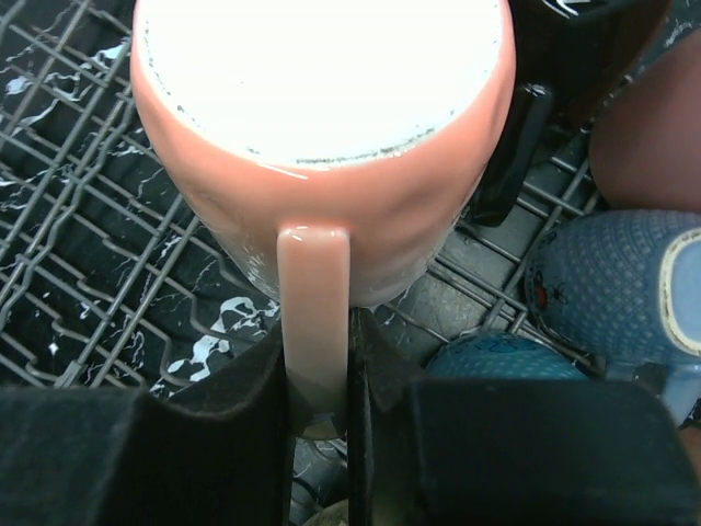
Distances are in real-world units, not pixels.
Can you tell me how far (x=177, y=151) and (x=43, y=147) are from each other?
266 millimetres

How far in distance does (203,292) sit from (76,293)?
77 millimetres

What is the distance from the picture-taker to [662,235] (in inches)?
5.60

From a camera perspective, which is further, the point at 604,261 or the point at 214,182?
the point at 604,261

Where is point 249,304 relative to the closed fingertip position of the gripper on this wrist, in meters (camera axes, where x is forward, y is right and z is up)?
(0.104, -0.052, -0.005)

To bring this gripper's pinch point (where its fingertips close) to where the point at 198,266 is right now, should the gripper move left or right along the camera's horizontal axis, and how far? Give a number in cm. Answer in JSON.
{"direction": "left", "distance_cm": 8.4}

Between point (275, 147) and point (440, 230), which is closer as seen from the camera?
point (275, 147)

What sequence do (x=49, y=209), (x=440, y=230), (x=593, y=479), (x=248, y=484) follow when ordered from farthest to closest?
(x=49, y=209)
(x=440, y=230)
(x=248, y=484)
(x=593, y=479)

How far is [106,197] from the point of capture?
0.854ft

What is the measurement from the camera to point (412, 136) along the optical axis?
0.075m

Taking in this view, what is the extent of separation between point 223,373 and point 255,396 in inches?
0.68

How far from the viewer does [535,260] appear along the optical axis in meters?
0.213

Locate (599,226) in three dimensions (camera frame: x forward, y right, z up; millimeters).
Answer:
(176, 102, 17)

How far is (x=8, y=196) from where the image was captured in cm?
27.8

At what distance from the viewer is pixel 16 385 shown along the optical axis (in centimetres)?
26.8

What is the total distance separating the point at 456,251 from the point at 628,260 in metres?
0.097

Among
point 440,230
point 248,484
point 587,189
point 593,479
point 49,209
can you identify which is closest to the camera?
point 593,479

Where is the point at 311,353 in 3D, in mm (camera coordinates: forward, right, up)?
(95, -9, -19)

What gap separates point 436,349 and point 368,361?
0.152 metres

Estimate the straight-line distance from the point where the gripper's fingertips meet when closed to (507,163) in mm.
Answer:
94

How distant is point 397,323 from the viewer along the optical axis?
9.46 inches

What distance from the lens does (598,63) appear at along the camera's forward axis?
0.141 m

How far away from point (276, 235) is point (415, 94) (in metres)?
0.037

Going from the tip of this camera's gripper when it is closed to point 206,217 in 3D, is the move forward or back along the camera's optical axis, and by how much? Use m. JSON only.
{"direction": "back", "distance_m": 0.053}

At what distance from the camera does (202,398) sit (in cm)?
7.2

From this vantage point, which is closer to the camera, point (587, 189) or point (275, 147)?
point (275, 147)

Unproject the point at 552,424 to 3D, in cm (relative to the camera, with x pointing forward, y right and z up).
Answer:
(3.2, 1.5, -1.2)
